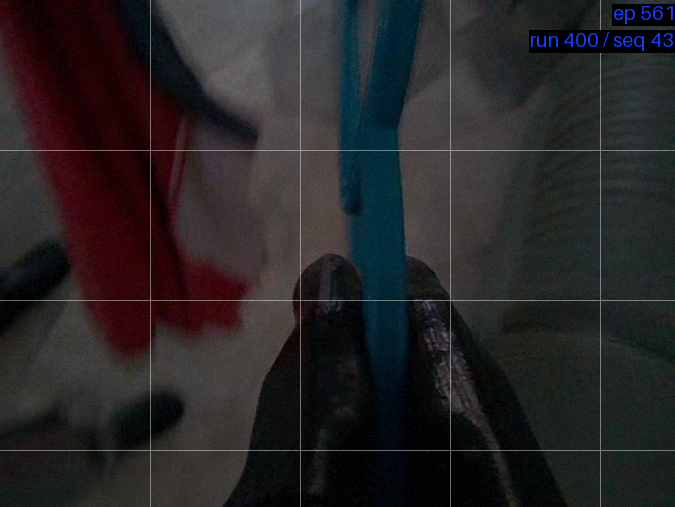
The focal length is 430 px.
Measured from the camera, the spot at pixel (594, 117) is forty-seven centimetres away.
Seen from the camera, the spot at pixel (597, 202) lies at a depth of forty-two centimetres.
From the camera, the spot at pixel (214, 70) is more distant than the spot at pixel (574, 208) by thirty-eight centimetres.
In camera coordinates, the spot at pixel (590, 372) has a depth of thirty-six centimetres.
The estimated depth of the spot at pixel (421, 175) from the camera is eighty-one centimetres.
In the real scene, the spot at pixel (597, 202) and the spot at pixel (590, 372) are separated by seventeen centimetres, point to point.
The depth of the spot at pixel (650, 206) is forty centimetres.
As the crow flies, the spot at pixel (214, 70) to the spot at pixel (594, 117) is sixty-five centimetres.
